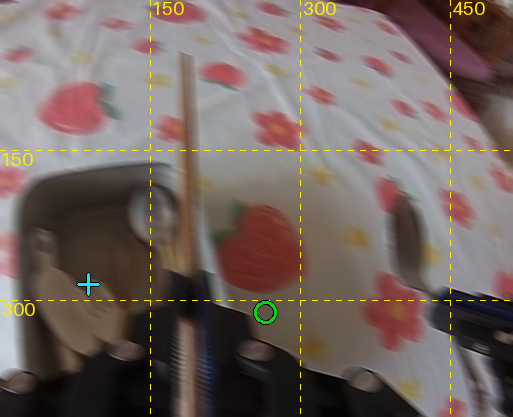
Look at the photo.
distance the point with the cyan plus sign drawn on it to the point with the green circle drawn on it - 132 millimeters
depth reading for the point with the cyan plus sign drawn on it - 226 millimeters
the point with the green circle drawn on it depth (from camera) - 257 millimeters
